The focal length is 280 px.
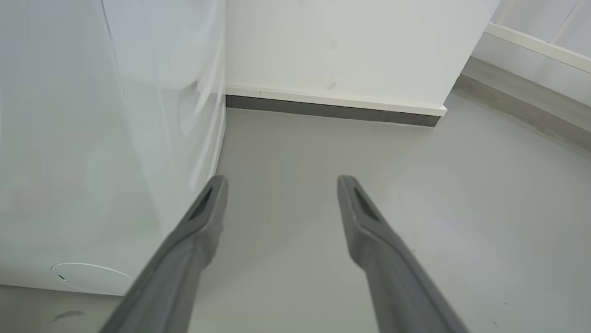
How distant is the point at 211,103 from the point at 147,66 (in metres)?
0.319

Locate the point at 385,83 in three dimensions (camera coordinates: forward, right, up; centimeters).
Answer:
(83.7, 26.2, 24.4)

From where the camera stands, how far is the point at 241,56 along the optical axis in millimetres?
770

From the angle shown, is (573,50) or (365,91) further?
(573,50)

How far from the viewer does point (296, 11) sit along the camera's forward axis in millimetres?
694

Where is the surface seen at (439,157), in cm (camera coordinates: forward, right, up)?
(84.6, 42.4, 2.6)

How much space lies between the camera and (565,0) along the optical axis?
42.42 inches

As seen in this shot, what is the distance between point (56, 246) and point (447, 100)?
48.89 inches

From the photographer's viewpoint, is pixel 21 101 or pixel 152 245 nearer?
pixel 21 101

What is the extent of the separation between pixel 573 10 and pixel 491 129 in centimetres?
60.9

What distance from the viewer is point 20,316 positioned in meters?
0.379

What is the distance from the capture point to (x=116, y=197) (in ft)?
0.792

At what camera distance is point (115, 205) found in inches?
9.83

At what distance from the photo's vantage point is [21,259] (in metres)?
0.320

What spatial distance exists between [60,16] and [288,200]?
1.770ft

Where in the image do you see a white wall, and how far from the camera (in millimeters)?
(341, 24), 718 millimeters

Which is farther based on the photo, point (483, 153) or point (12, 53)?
point (483, 153)

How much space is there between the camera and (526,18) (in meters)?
1.173
